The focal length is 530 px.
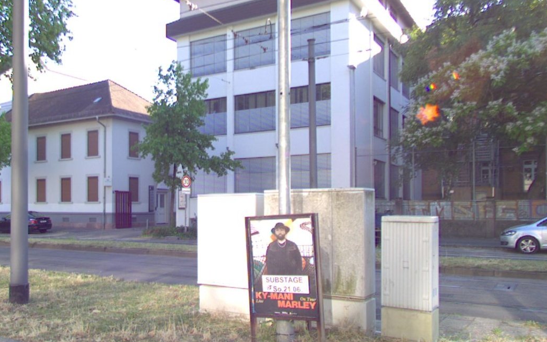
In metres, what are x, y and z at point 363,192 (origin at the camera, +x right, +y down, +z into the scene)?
(0.87, 0.21, 5.48)

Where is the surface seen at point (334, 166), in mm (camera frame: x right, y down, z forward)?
(3092, -236, 28838)

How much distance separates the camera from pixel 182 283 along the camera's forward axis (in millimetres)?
10804

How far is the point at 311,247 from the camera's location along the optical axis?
4482 millimetres

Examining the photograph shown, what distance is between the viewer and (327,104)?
29222mm

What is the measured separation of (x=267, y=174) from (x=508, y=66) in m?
12.8

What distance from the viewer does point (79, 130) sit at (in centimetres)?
3702

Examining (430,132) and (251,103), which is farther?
(251,103)

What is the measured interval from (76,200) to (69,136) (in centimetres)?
478

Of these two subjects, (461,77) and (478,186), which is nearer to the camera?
(461,77)

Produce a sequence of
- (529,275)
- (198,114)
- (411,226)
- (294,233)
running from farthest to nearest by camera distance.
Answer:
1. (198,114)
2. (529,275)
3. (411,226)
4. (294,233)

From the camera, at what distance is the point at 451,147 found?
27107 mm

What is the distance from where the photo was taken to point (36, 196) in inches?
1525

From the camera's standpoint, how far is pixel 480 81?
2639 cm

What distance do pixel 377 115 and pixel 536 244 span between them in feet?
56.0

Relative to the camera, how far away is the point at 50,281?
866 cm

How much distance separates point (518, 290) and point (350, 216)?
666 centimetres

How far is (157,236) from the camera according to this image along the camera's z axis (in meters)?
27.4

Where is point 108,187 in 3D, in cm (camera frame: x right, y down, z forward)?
(-1142, 106, 3531)

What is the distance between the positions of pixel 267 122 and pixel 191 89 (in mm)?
5178

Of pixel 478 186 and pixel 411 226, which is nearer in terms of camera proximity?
pixel 411 226

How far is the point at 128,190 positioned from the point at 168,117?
12.4 meters

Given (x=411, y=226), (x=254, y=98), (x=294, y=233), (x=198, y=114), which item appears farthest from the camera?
(x=254, y=98)
